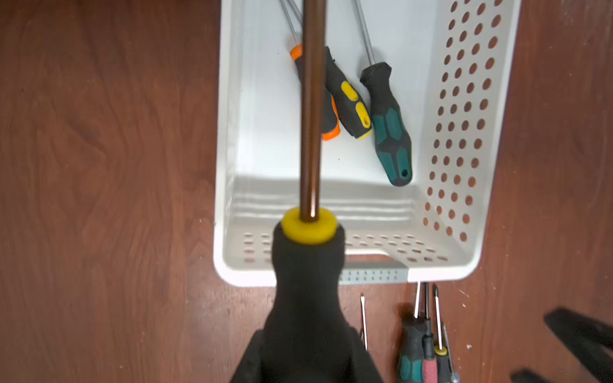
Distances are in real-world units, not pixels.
Length of the straight line joining point (446, 39) and point (270, 212)? -> Around 9.1 inches
what depth is point (454, 40) at -> Around 9.7 inches
I want to know how far point (381, 143) is from the camera. -> Around 9.9 inches
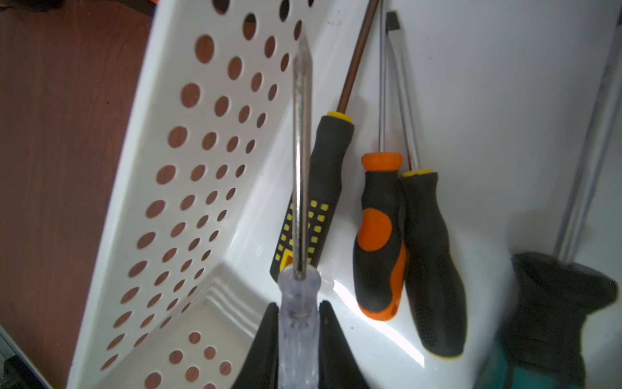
Length of the straight line joining point (392, 28) and point (544, 113)? -> Around 3.0 inches
what depth is point (392, 28) at -> Around 4.3 inches
I want to know how far point (225, 239) is from the camera. -> Around 6.0 inches
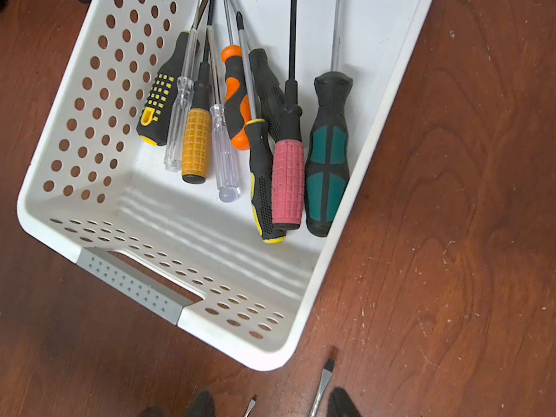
Length of the straight line joining point (15, 409) and point (146, 200)? -> Around 9.1 inches
what depth is point (15, 409) at -> Around 12.0 inches
I want to know how far point (82, 217) is from the camera. -> Around 10.1 inches
